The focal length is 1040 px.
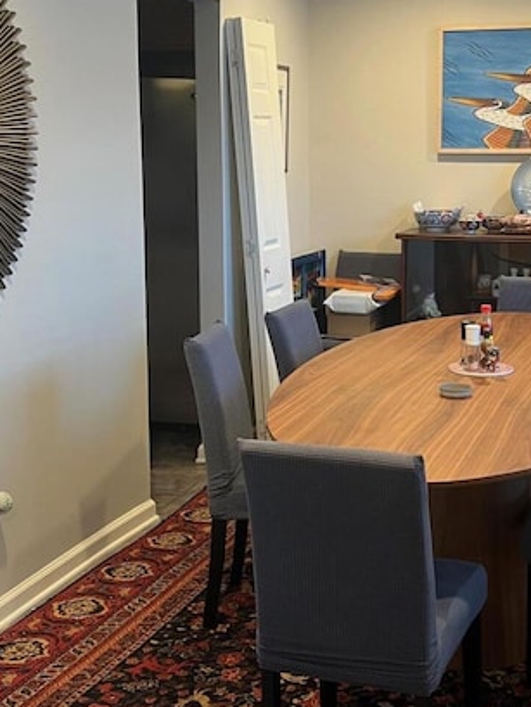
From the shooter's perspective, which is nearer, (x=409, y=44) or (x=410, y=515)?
(x=410, y=515)

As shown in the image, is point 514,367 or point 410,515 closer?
point 410,515

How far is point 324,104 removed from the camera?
5.72 metres

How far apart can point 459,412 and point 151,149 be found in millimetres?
2881

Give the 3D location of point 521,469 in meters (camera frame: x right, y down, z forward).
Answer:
(0.57, 0.26, 2.29)

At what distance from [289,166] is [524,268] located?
1.36m

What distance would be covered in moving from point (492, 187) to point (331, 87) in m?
1.06

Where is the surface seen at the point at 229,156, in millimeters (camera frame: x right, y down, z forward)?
(-160, -884, 4626)

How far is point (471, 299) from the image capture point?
5.48 meters

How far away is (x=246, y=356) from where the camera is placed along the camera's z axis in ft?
16.4

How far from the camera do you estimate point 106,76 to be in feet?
12.0

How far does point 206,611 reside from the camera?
324 cm

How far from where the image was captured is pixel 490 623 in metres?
2.92

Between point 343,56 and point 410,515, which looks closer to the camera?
point 410,515

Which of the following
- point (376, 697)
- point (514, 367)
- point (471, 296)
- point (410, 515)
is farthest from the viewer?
point (471, 296)

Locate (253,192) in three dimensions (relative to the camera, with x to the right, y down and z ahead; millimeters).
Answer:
(-52, -719, 4616)

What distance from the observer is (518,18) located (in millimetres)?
5267

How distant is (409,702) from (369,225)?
11.2 feet

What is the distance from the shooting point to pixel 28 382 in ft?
11.1

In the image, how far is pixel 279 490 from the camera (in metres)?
2.09

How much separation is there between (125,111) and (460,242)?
221cm

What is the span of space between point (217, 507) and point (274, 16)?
116 inches

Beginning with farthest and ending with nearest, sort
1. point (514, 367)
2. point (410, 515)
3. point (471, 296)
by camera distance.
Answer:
point (471, 296)
point (514, 367)
point (410, 515)
